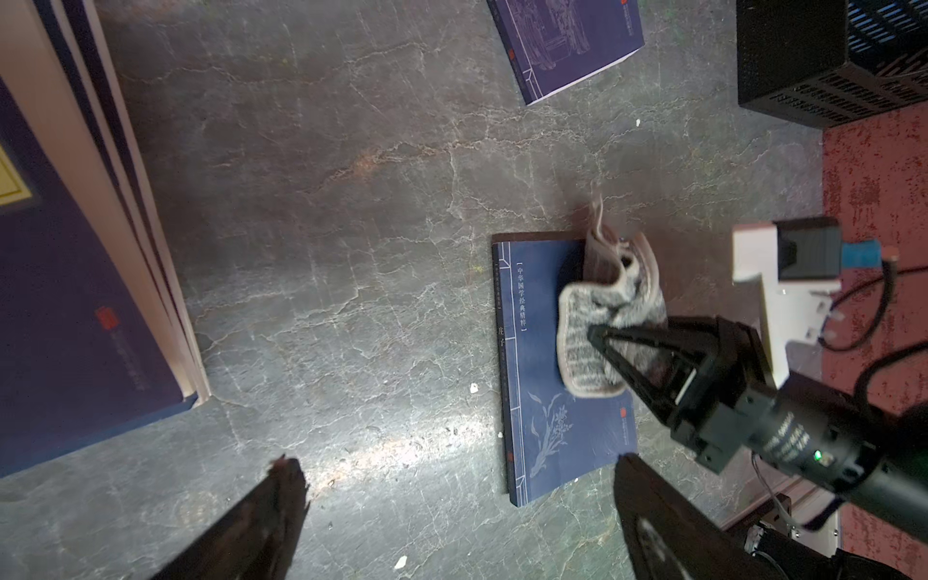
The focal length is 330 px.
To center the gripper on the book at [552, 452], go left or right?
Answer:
right
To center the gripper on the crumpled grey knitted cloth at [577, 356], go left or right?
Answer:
right
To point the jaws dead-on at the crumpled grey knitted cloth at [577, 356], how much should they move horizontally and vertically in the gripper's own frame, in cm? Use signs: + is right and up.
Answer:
[9.5, -7.6]
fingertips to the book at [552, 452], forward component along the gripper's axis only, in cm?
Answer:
11.6
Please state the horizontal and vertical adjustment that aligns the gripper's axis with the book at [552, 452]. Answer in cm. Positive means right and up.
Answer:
[7.4, -14.0]
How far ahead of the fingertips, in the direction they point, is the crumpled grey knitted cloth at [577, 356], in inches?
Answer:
5.9
